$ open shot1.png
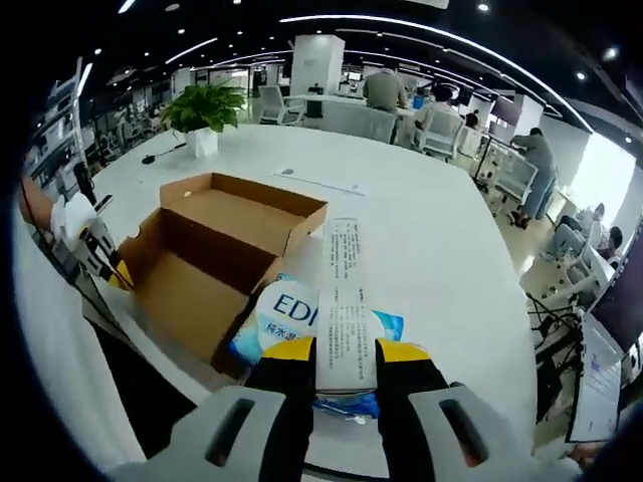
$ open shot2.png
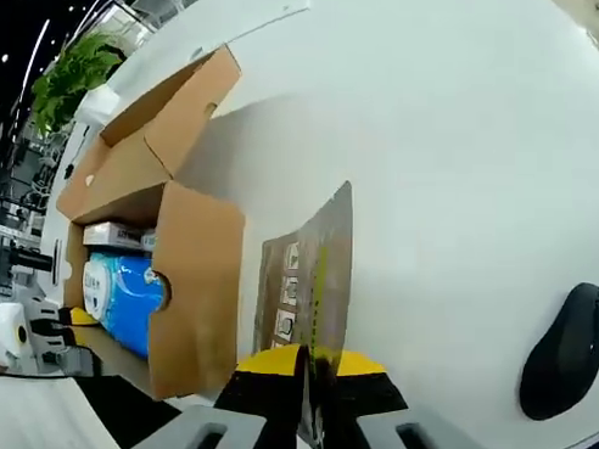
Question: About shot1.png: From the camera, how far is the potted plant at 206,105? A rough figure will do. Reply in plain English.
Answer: 55 cm.

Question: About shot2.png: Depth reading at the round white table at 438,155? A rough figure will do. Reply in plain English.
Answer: I'd estimate 18 cm.

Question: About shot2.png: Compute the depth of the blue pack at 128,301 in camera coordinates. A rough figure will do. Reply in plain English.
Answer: Estimated at 20 cm.

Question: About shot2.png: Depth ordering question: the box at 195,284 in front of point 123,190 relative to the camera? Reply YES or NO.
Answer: YES

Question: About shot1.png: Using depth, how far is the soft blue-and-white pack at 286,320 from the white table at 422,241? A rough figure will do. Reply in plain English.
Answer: My estimate is 37 cm.

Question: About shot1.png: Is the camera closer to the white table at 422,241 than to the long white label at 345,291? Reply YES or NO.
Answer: NO

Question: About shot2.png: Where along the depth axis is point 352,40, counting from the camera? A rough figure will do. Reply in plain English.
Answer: Its depth is about 25 cm.

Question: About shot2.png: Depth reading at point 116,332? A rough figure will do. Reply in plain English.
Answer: Looks like 21 cm.

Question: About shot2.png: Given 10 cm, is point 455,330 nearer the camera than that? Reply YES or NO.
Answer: NO

